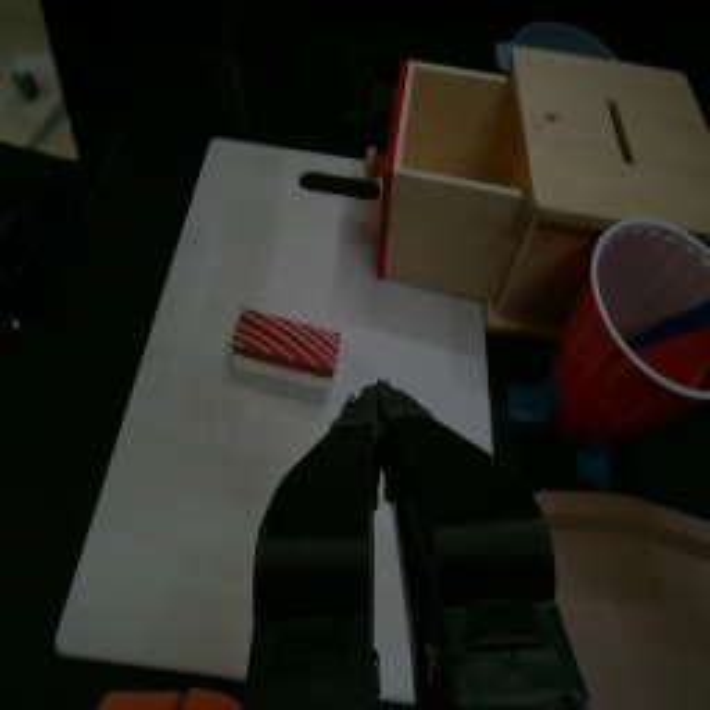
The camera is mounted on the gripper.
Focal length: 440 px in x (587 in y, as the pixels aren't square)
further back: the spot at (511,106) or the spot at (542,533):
spot at (511,106)
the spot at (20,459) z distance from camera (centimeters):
29.3
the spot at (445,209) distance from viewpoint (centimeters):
32.2
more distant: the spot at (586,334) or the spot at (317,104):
spot at (317,104)
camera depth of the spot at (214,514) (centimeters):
28.7
